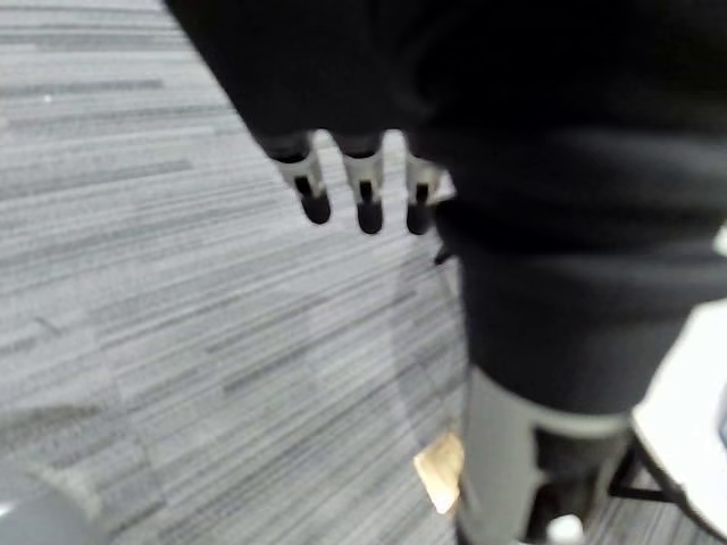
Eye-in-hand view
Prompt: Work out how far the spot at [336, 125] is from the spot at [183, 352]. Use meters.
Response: It comes to 0.512 m.

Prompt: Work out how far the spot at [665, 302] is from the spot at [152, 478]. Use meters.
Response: It comes to 0.554 m.

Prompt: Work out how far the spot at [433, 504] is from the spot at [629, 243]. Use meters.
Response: It comes to 0.646 m.

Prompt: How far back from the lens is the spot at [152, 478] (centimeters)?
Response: The spot at [152, 478] sits about 43.4 cm away.

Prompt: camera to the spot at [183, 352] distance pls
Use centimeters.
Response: The camera is 49.7 cm from the spot at [183, 352].

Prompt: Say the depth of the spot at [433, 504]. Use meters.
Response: 0.581 m from the camera.

